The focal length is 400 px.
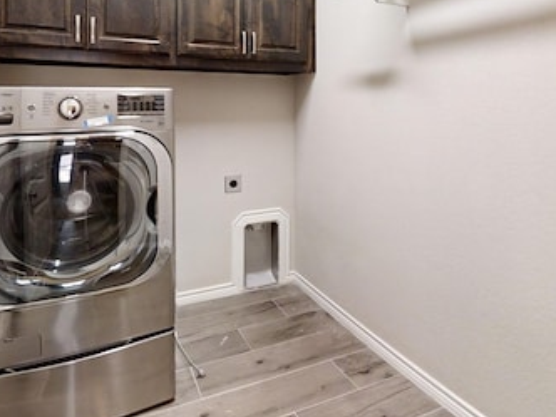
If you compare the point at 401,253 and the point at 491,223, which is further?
the point at 401,253

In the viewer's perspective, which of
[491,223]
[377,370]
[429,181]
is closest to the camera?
[491,223]

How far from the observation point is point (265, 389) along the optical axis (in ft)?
5.59

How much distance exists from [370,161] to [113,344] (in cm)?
132

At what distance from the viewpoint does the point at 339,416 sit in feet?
5.10

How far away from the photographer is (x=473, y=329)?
142 centimetres

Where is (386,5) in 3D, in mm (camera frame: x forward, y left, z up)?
(1664, -482, 901)

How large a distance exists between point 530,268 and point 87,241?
149cm

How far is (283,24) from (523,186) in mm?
1517

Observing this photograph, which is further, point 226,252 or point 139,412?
point 226,252

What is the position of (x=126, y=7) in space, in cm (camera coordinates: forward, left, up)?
(178, 70, 94)

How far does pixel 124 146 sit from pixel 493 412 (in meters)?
1.59

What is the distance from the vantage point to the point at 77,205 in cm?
146

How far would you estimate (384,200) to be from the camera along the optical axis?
5.94 ft

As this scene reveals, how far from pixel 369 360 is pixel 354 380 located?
0.57 feet

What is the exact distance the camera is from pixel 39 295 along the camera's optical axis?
1408mm

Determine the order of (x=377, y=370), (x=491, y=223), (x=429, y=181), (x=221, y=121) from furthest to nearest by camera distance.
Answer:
(x=221, y=121)
(x=377, y=370)
(x=429, y=181)
(x=491, y=223)

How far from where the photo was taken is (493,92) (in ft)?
4.04

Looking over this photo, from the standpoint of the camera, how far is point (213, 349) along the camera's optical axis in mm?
2001

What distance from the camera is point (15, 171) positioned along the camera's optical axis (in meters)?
1.36

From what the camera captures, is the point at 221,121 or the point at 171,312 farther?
the point at 221,121

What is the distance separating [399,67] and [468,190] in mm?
610

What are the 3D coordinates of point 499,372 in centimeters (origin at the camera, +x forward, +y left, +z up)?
(135, -74, -53)
